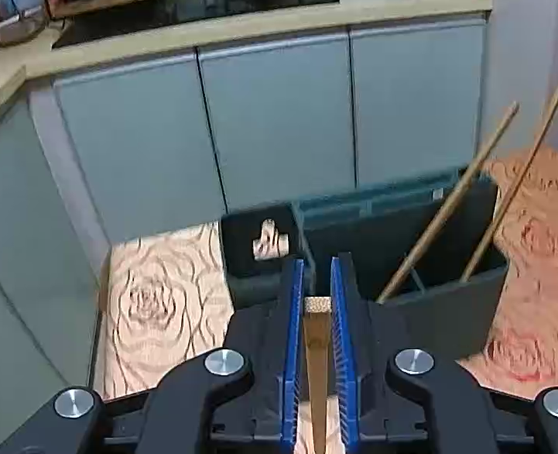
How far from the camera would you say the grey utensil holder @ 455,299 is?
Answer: 34.0 centimetres
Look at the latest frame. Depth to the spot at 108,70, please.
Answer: 103.0 centimetres
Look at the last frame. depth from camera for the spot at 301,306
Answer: 10.7 centimetres
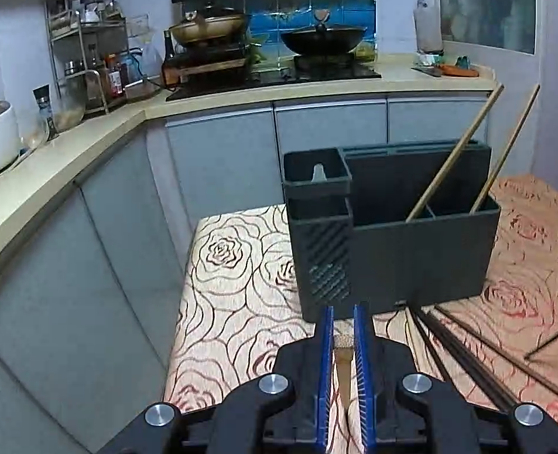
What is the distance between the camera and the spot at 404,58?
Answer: 147.7 centimetres
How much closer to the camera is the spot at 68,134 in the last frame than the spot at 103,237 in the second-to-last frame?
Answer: 30.8 centimetres
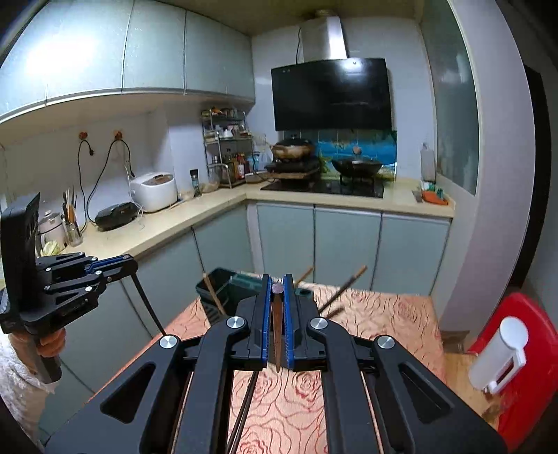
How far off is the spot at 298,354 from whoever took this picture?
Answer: 6.5 centimetres
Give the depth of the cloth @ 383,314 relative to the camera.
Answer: 45.7 centimetres
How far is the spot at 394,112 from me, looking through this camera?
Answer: 116.7 centimetres
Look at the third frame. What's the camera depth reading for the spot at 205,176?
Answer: 148.4 centimetres
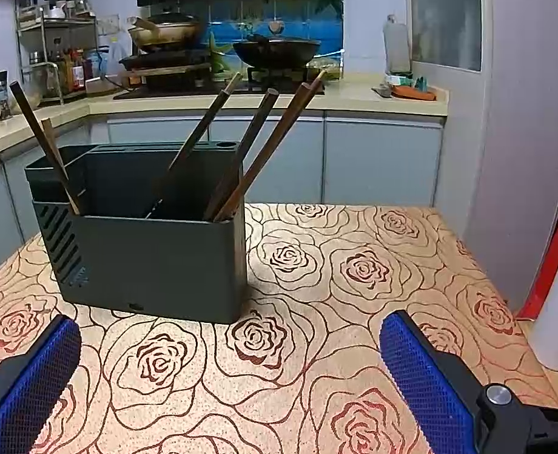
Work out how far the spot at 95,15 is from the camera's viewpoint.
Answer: 145.0 centimetres
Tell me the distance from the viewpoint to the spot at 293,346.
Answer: 33.4 centimetres
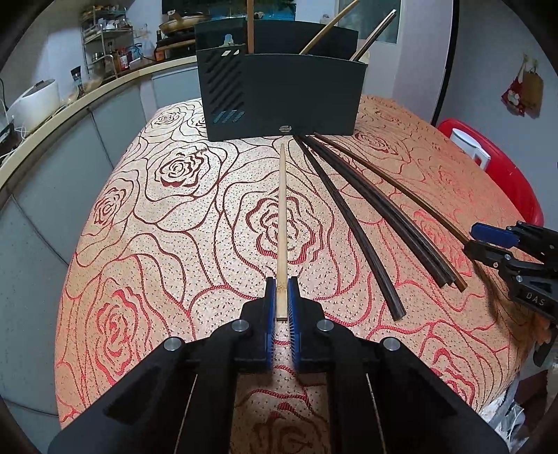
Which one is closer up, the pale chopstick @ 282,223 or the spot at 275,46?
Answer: the pale chopstick @ 282,223
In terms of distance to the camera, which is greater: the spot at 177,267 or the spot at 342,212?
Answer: the spot at 342,212
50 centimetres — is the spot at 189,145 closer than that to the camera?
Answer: yes
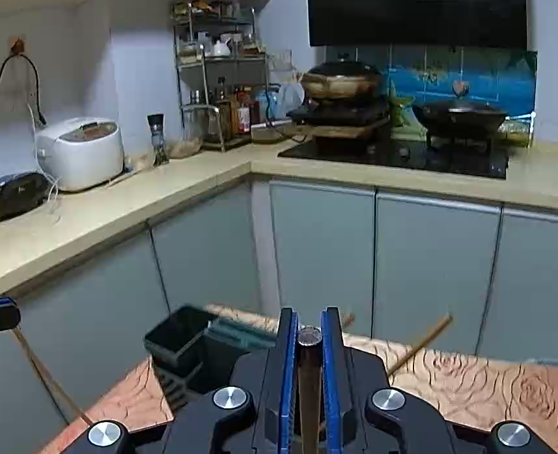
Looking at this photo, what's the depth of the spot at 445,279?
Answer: 109.8 centimetres
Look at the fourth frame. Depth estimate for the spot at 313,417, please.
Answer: 26.2 centimetres
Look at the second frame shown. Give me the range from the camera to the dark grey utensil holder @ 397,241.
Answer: 31.8 centimetres
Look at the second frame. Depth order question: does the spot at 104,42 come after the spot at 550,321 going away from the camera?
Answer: yes
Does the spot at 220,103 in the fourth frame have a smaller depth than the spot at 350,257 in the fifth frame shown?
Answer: no
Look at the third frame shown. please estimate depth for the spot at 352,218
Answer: 106.0 centimetres
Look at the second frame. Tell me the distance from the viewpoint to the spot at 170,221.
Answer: 131.7 centimetres
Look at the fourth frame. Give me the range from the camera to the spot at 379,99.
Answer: 109.5 centimetres
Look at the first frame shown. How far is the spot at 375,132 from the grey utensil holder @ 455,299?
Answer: 95.1 centimetres
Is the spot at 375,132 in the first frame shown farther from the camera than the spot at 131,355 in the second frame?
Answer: yes
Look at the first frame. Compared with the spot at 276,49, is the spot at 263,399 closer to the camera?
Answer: yes
